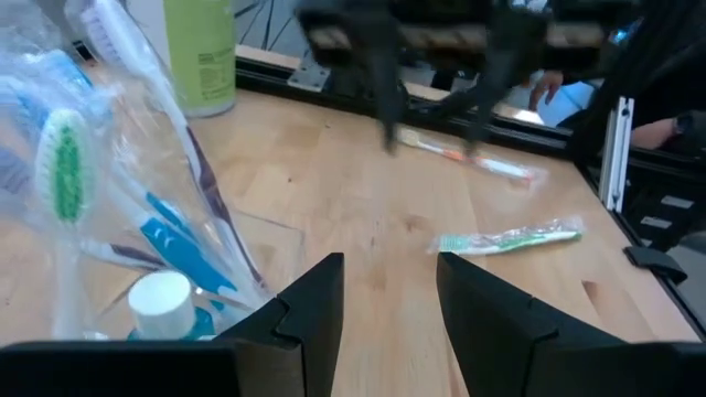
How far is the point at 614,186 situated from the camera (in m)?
0.453

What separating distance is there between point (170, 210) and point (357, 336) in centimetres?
15.3

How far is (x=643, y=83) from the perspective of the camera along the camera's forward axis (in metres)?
0.453

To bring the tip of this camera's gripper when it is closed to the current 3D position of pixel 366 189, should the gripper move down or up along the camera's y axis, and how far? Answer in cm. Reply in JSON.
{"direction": "up", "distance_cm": 3.3}

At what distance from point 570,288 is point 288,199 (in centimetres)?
27.5

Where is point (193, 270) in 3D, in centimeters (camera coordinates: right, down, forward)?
(-7.4, 3.1, 16.2)

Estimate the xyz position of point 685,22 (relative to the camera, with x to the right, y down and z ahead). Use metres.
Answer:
(0.380, -0.207, 0.409)

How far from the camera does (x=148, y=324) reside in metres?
0.135

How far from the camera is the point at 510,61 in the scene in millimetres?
185

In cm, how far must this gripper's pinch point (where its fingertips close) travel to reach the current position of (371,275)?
18.8

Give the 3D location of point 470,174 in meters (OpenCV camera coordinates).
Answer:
(0.143, -0.034, 0.447)

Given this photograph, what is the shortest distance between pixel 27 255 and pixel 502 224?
0.408 meters

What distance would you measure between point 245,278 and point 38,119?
119 mm

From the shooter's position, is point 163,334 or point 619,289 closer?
point 163,334

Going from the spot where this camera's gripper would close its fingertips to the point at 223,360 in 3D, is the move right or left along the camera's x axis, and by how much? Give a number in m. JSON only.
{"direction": "left", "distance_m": 0.023}

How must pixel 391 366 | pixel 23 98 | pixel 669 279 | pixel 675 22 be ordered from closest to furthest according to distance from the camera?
pixel 23 98
pixel 391 366
pixel 669 279
pixel 675 22

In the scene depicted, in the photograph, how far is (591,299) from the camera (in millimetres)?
317

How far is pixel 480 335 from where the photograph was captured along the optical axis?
7.6 centimetres

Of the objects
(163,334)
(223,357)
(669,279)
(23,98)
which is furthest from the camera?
(669,279)

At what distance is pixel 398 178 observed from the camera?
0.410 metres

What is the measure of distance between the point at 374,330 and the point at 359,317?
0.048 ft

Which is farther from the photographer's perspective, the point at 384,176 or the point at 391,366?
the point at 384,176

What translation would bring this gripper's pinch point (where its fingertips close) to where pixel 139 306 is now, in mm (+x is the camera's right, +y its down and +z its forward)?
(-92, 20, 25)

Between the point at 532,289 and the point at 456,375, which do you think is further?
the point at 532,289

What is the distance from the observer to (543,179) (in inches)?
18.58

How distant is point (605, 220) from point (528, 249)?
14.6 centimetres

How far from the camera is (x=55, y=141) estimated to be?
91 mm
